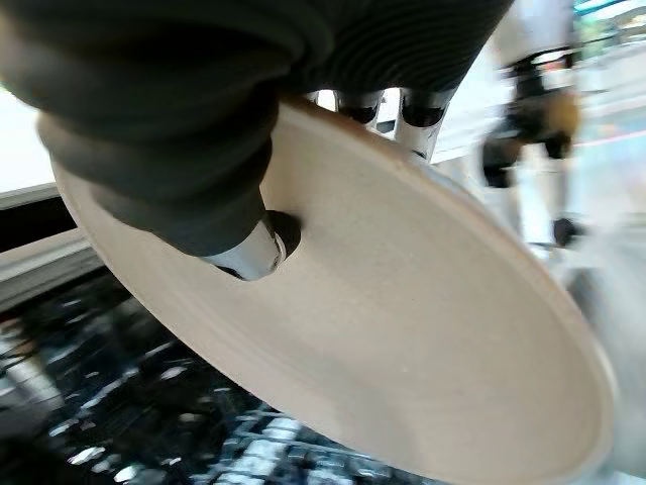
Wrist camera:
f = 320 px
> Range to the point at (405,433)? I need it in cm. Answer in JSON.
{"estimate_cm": 20.0}
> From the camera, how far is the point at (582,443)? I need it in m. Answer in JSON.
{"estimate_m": 0.119}
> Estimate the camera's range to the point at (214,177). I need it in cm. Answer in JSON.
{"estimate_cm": 6.7}
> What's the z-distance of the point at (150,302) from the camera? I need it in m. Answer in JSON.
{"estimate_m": 0.220}
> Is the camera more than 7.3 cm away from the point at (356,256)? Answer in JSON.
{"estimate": true}
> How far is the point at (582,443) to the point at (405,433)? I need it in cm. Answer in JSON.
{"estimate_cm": 10.0}
